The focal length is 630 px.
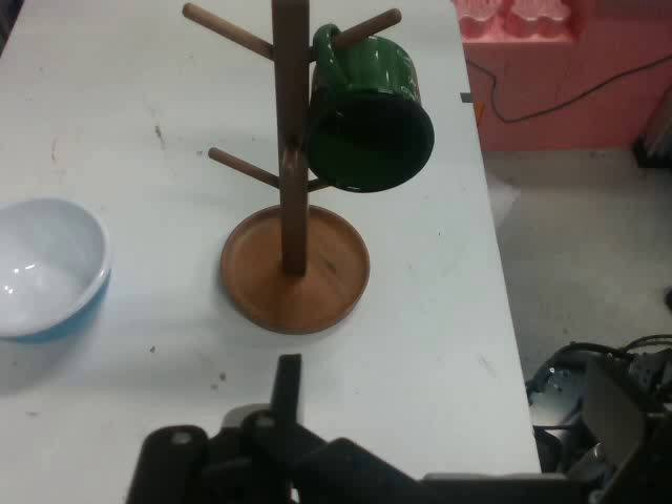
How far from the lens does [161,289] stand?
2.064 ft

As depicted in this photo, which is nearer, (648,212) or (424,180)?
(424,180)

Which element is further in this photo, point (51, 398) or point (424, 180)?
point (424, 180)

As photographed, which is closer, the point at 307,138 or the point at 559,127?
the point at 307,138

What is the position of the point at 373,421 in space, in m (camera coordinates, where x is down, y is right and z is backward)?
(0.150, 0.032, -0.560)

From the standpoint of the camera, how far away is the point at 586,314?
127.0 centimetres

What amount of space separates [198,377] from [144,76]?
414mm

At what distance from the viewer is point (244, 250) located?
2.095 feet

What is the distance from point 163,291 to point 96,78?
0.33 metres

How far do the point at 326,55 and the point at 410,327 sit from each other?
29.8 centimetres

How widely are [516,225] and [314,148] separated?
102.2 cm

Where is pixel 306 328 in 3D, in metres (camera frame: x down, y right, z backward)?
(0.072, -0.029, -0.598)

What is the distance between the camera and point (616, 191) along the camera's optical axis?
4.742ft

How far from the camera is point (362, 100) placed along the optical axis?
408mm

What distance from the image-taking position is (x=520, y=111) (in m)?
1.41

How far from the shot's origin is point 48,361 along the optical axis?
0.58 m

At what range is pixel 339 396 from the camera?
57.2 cm
